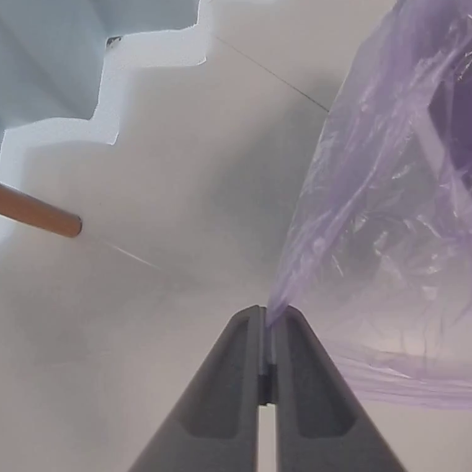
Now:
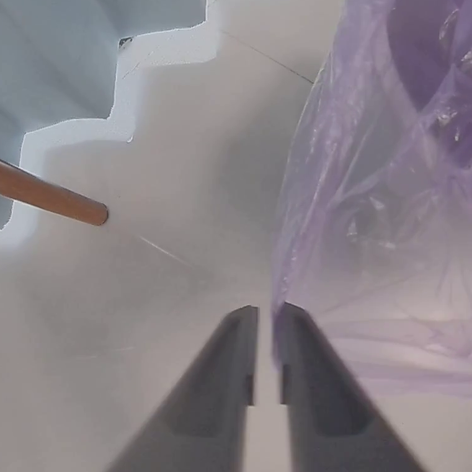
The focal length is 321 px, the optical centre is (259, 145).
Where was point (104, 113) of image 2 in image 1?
[87, 114]
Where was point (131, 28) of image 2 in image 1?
[119, 27]
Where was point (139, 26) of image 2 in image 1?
[129, 26]
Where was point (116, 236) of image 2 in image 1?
[91, 245]
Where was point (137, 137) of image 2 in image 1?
[121, 140]
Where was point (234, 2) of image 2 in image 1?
[227, 6]
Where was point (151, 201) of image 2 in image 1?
[133, 208]
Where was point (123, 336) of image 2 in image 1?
[100, 346]
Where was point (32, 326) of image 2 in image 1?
[7, 331]
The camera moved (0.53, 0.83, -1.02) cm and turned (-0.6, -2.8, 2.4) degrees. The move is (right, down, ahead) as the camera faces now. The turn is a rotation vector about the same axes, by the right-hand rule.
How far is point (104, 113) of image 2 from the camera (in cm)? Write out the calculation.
Match in image 1: (87, 114)
Lens distortion: too large to triangulate
Depth by eye ≈ 42.5 cm
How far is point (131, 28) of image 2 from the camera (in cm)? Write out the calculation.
Match in image 1: (119, 27)
Lens distortion: too large to triangulate
Depth by eye ≈ 45.9 cm
